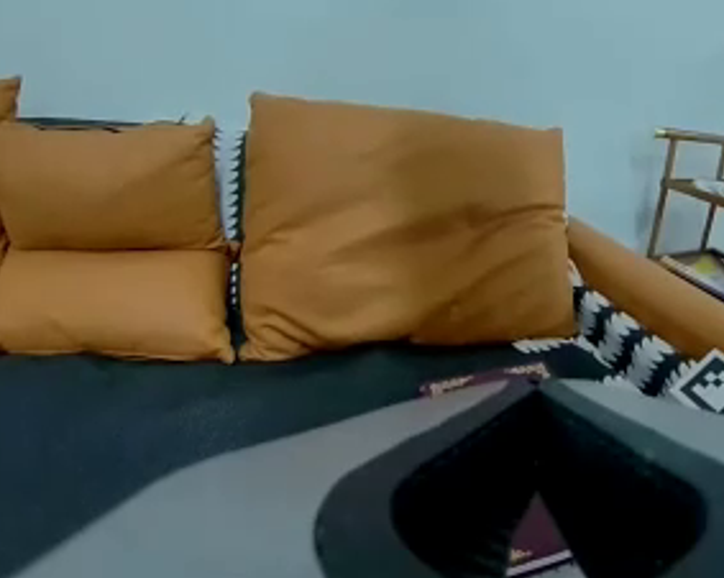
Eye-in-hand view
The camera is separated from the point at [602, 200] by 82.6 centimetres.
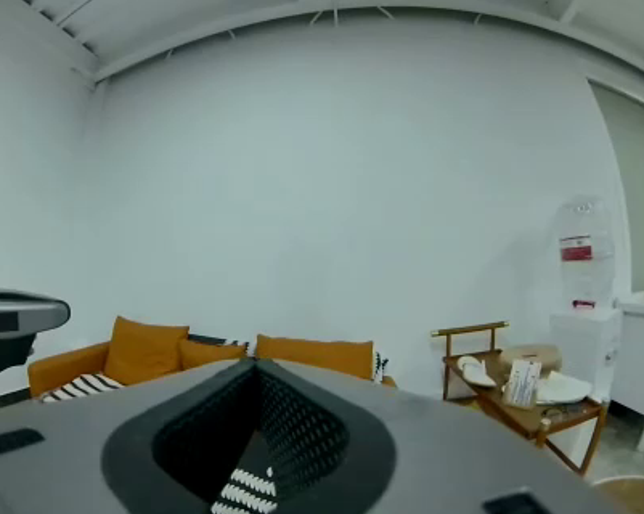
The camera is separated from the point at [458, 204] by 125.3 centimetres.
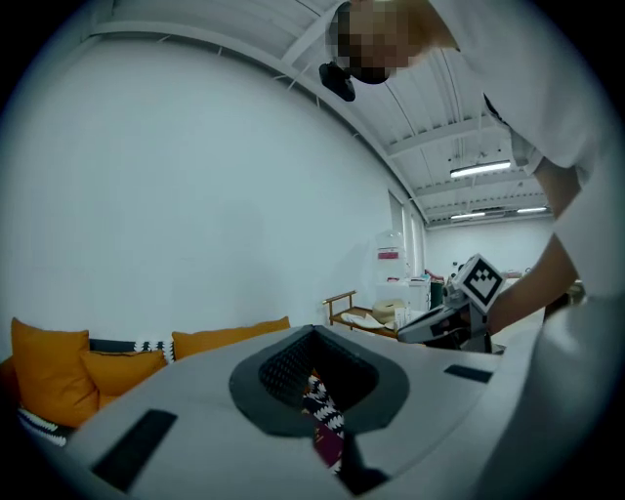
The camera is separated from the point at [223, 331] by 52.5 centimetres.
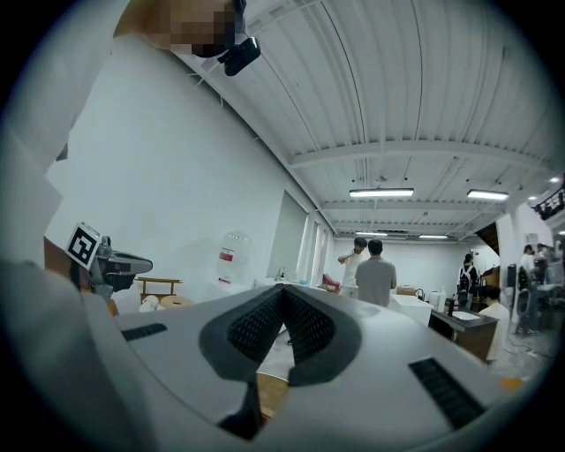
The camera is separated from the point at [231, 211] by 156.1 centimetres.
